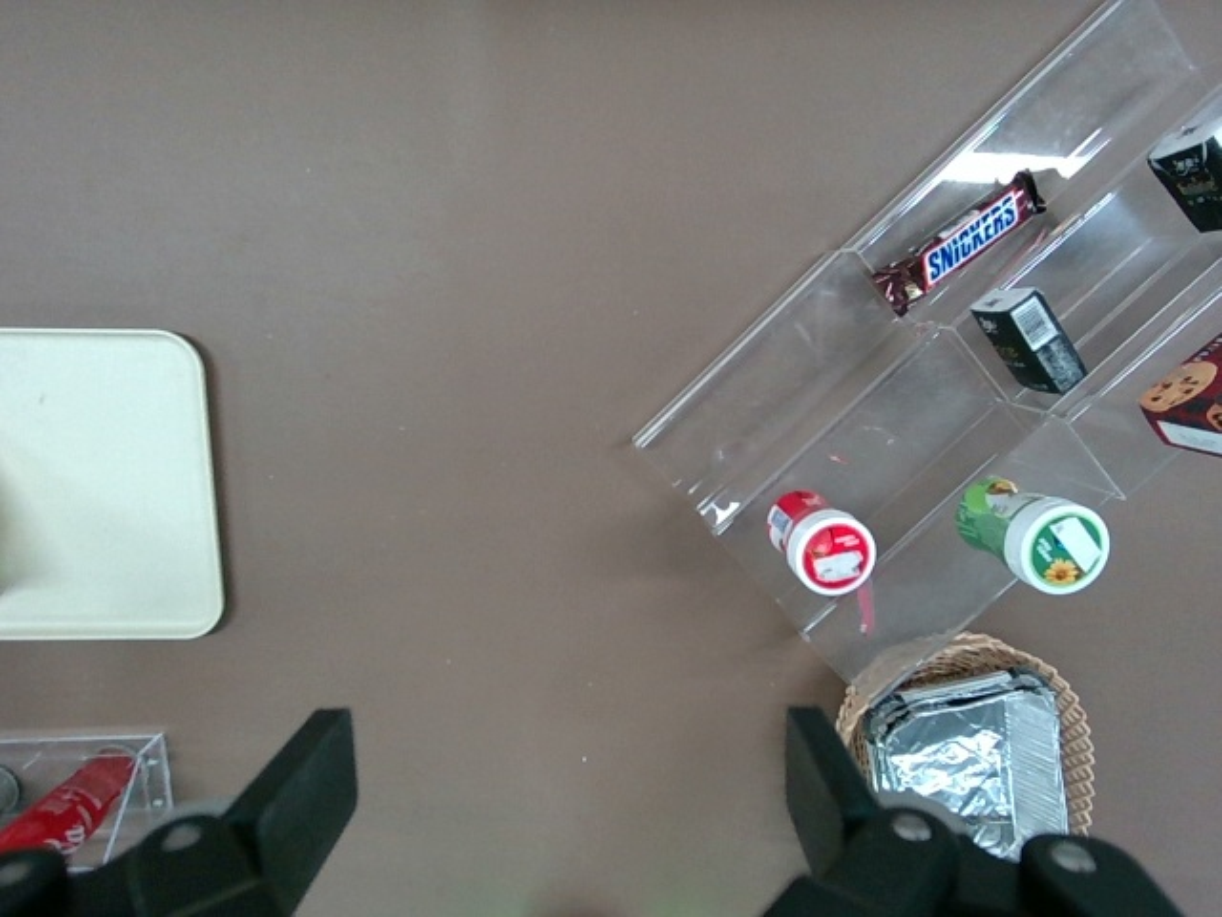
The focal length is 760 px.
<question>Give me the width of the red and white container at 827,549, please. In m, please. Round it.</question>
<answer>approximately 0.04 m</answer>
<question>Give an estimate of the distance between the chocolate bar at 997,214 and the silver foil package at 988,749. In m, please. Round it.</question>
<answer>approximately 0.41 m</answer>
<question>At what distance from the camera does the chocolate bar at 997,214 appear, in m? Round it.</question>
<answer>approximately 0.55 m</answer>
